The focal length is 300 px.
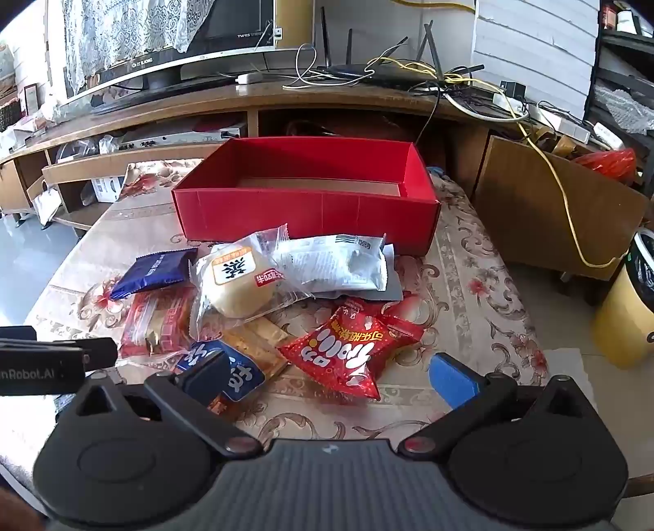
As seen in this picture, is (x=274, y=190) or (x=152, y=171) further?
(x=152, y=171)

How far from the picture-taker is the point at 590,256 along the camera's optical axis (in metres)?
0.465

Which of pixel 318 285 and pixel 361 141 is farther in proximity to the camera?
pixel 361 141

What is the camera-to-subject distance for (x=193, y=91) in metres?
0.543

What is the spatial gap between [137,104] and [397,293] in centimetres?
72.4

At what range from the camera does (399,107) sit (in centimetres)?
41.5

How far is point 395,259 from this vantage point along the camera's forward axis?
316mm

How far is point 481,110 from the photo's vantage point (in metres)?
0.418

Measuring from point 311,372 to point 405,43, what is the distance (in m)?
0.843

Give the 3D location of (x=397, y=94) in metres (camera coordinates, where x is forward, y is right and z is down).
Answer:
(0.422, 0.110, -0.313)

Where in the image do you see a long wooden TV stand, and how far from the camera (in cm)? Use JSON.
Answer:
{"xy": [245, 102], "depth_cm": 40.7}

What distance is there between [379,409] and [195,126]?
58.0cm

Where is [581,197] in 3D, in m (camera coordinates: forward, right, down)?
(0.399, 0.460, -0.159)

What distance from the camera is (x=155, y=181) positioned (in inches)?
17.97

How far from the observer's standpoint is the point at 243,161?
43.6 cm

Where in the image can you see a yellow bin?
[625,311]

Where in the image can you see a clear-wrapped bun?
[235, 281]

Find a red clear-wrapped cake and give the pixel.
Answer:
(157, 322)

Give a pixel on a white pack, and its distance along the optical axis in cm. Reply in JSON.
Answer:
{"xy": [335, 267], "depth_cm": 25.0}

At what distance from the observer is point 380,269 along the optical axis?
25.1cm

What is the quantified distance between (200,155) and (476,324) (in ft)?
1.606

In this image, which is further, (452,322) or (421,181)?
(421,181)

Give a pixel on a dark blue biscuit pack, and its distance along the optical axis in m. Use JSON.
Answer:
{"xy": [153, 271], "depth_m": 0.250}
